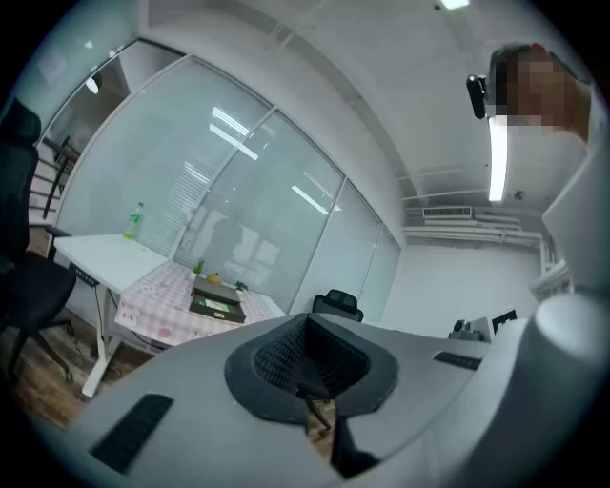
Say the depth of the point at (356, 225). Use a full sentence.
Along the camera's viewing axis, the point at (356, 225) is 1.85 m out.
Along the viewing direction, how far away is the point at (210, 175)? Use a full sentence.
In this image, the depth of the point at (210, 175) is roughly 0.87 m.
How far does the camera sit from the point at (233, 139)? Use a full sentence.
As far as I can tell, the point at (233, 139) is 0.93 m from the camera.
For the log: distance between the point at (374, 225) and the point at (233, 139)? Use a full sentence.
Taking depth into account, the point at (374, 225) and the point at (233, 139) are 2.09 m apart.
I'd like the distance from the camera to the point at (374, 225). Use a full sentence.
The point at (374, 225) appears at a camera distance of 2.11 m.
